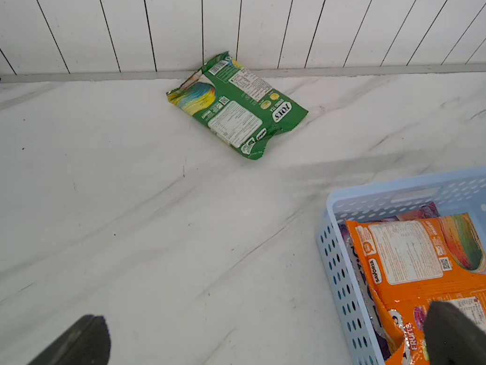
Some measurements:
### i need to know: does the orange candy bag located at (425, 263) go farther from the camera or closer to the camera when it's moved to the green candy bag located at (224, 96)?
Farther.

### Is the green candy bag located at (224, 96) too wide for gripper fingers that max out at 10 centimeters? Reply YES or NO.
YES.

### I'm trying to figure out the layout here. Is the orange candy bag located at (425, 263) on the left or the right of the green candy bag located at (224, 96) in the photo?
Right.

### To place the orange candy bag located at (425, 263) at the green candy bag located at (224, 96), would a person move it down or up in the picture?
Up.

